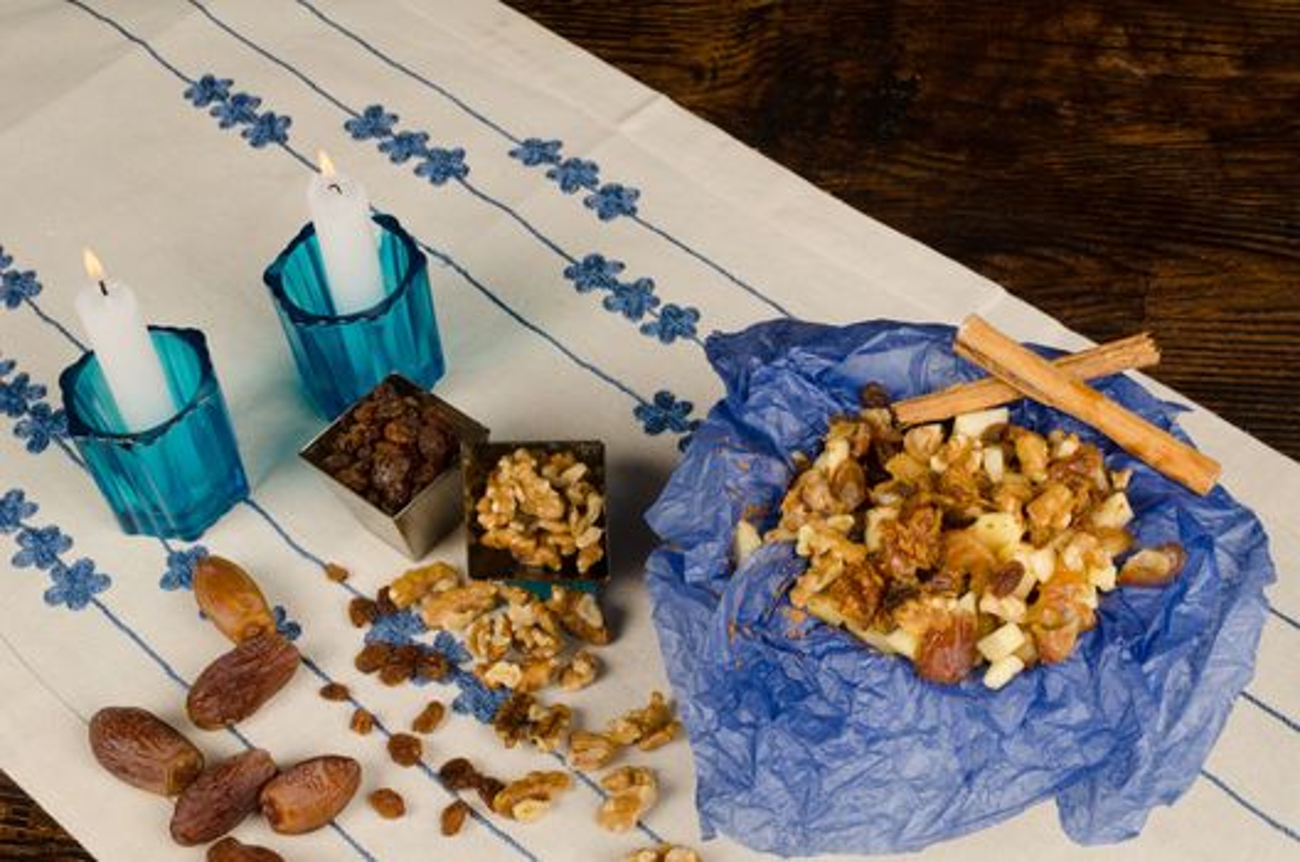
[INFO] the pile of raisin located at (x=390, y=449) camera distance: 91.5 cm
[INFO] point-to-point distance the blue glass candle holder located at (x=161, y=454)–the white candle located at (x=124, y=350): 4.2 cm
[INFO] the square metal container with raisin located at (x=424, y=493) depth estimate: 91.4 cm
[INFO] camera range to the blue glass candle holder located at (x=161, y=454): 91.7 cm
